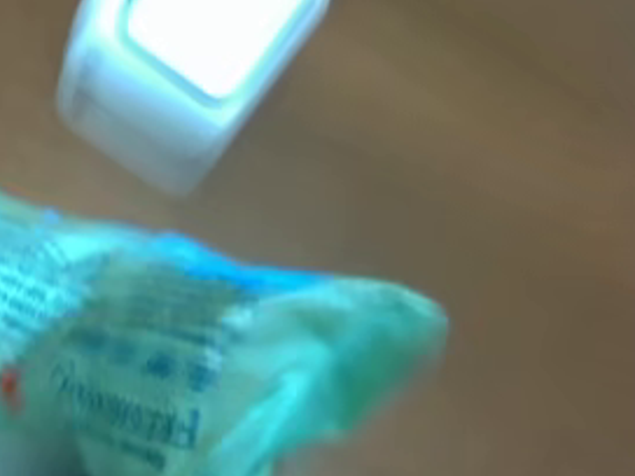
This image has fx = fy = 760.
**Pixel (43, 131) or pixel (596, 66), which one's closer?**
Pixel (43, 131) is closer to the camera.

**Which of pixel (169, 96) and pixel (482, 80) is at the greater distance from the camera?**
Looks like pixel (482, 80).

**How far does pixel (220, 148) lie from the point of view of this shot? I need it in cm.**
Pixel (220, 148) sits about 38.6 centimeters away.

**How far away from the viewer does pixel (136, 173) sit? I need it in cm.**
Roughly 36.9 centimeters from the viewpoint.

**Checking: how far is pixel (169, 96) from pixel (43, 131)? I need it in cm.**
Approximately 6.5 centimeters.

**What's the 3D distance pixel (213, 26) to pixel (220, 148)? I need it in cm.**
Roughly 6.7 centimeters.

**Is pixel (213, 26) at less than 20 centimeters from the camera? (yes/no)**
No

